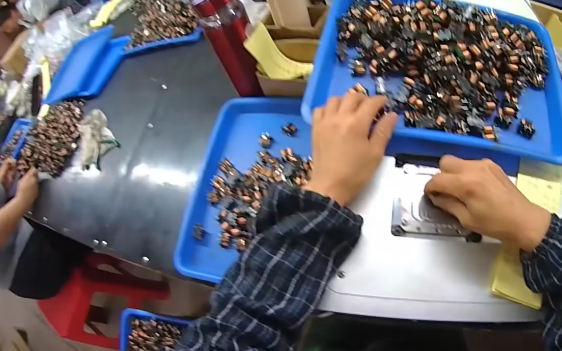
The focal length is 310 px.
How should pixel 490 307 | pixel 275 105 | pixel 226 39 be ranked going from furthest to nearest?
pixel 275 105, pixel 226 39, pixel 490 307

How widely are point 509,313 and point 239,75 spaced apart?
55.4 cm

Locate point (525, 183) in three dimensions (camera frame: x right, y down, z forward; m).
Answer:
(0.267, 0.004, 0.266)

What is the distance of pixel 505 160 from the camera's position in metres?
0.279

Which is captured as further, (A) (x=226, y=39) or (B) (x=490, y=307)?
(A) (x=226, y=39)

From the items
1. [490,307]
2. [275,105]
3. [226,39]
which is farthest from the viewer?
[275,105]

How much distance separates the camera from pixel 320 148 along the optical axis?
11.86 inches

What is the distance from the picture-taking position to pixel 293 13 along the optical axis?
53.7 cm

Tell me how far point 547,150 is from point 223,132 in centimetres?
51.8

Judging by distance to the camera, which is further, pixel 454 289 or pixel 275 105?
pixel 275 105

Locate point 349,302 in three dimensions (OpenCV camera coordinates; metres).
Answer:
(0.062, 0.119, 0.269)

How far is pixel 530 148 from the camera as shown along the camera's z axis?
0.890 ft

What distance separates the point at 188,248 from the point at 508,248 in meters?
0.445

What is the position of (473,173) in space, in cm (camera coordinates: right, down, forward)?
(16.0, -0.4, 22.6)

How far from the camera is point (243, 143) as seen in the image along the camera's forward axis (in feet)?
1.809

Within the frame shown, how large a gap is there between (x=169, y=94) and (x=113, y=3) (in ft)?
3.201

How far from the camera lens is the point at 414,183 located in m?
0.312

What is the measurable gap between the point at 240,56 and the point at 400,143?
1.072 feet

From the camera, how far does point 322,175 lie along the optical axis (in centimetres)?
29.0

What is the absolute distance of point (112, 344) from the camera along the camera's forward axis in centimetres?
105.5

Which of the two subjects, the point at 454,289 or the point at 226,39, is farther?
the point at 226,39

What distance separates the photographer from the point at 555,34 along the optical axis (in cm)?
42.4

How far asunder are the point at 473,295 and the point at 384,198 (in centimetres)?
13.6
